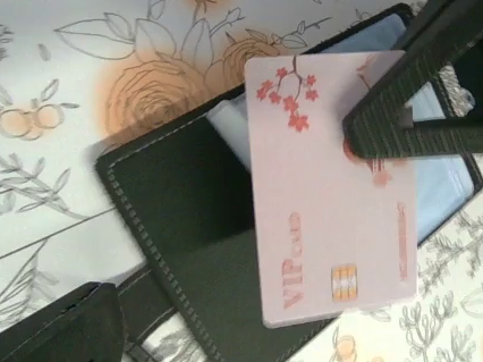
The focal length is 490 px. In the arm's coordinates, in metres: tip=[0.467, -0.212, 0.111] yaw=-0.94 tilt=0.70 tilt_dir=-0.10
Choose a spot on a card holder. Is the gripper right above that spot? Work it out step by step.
Card holder: at (174, 176)
Going straight down, the gripper lands at: (195, 241)
Offset right in the image ≈ -0.008 m
Offset up in the image ≈ 0.024 m
Image right, in the arm's axes = (cos(yaw), sin(yaw)) = (cos(-0.94), sin(-0.94)) = (0.590, -0.808)
Image up, in the arm's axes = (-sin(yaw), cos(yaw)) = (0.808, 0.590)
Move = offset right × image right + offset up × image up = -0.008 × (0.590, -0.808) + 0.024 × (0.808, 0.590) = (0.015, 0.021) m
New position = tip + move = (0.467, -0.212) + (0.015, 0.021) = (0.482, -0.191) m
Distance to move = √(0.015² + 0.021²) = 0.026 m
Lined up (within 0.02 m)? 0.026 ≥ 0.02, so no
